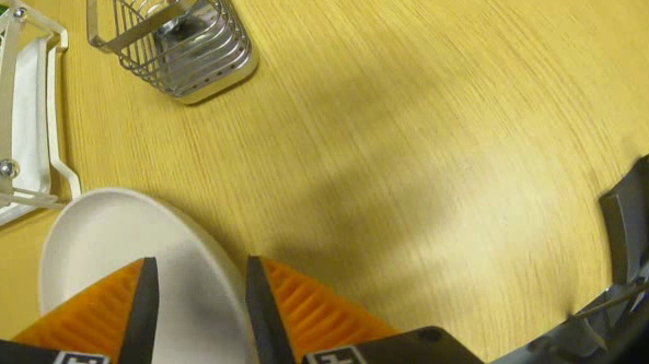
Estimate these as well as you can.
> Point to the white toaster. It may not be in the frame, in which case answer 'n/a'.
n/a
> how far away is the spot at pixel column 508, row 144 from the camera in this shot
Answer in centimeters. Digits only.
18.1
> Check whether the camera can see a plate. Write 1 for yes and 0 for no.
1
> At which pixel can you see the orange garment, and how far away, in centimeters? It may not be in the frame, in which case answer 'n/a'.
n/a
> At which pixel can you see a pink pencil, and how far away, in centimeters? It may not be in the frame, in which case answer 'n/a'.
n/a
> From where this photo was taken, how far away is the spot at pixel column 431, row 214, in centimeters? Digits only.
18.5
> Point to the round wooden table, then give the depth in centimeters. It may not be in the frame, in which case answer 'n/a'.
column 424, row 46, 20.1 centimeters
